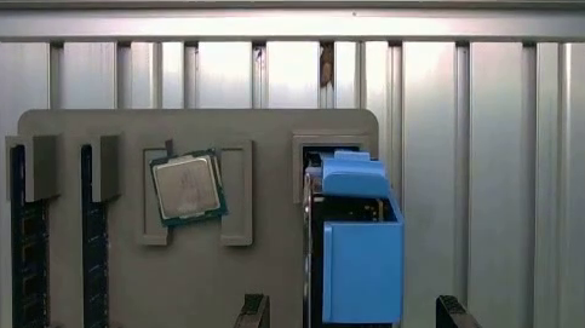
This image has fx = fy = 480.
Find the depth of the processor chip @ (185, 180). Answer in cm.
Approximately 26.1 centimetres.
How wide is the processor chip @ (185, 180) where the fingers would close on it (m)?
I'd put it at 0.036 metres.
